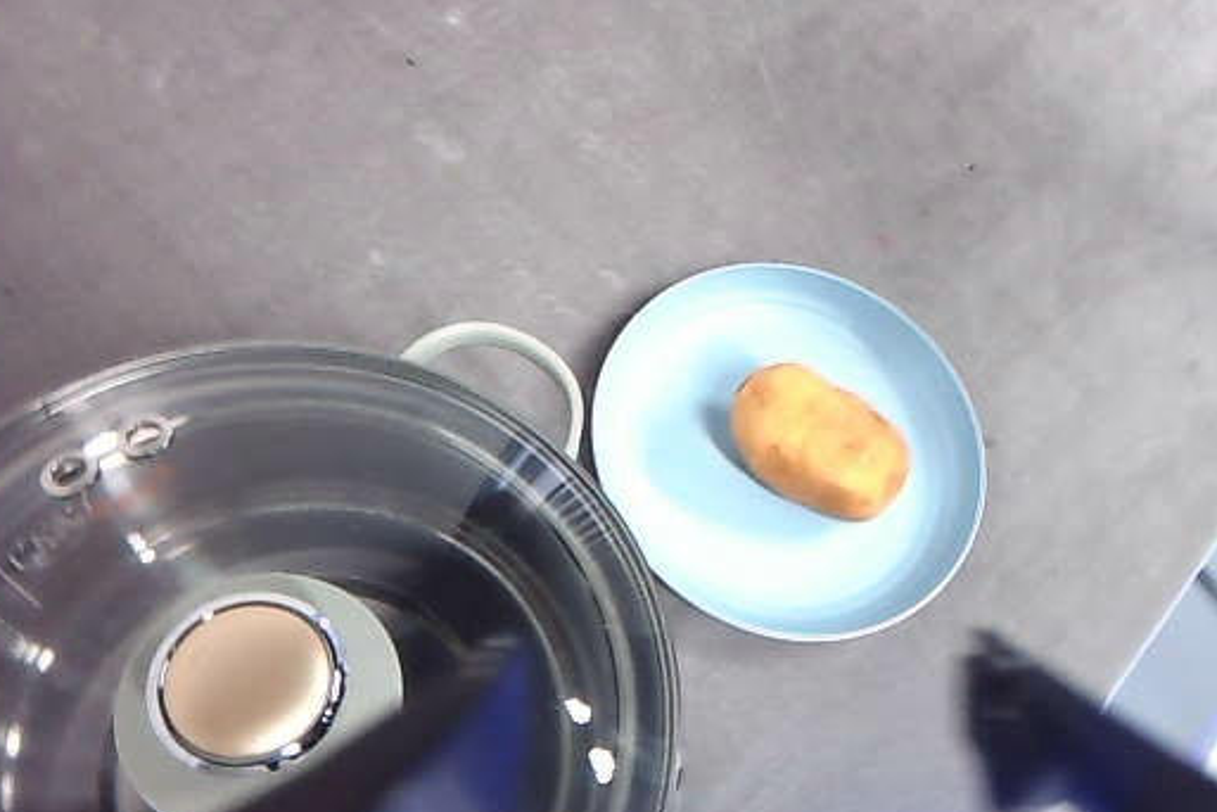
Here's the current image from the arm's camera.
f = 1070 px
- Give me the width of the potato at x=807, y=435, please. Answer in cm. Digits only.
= 5.8
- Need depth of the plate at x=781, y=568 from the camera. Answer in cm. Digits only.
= 52.0
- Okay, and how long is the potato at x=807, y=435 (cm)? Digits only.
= 9.1
